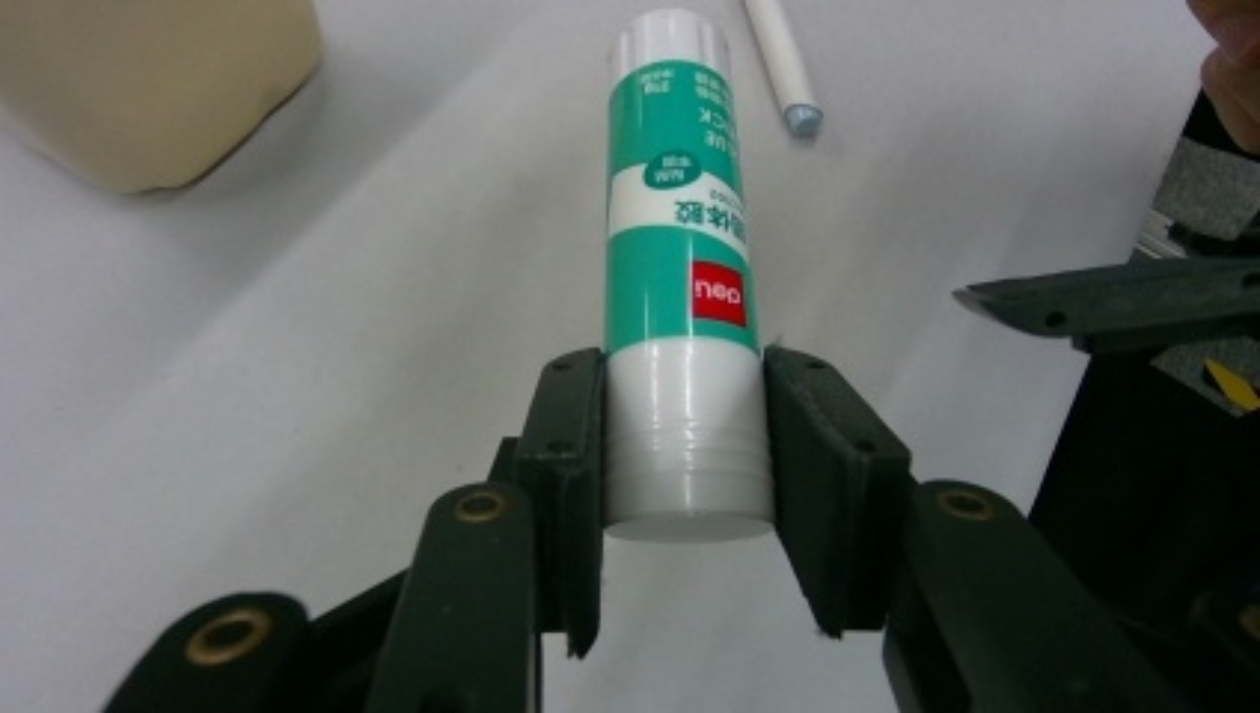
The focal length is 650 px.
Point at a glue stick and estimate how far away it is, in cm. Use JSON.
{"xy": [687, 488], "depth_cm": 7.6}
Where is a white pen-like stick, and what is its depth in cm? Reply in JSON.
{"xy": [780, 51], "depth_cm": 23.0}
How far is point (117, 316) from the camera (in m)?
0.176
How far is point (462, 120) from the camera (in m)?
0.214
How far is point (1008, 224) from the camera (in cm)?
22.9
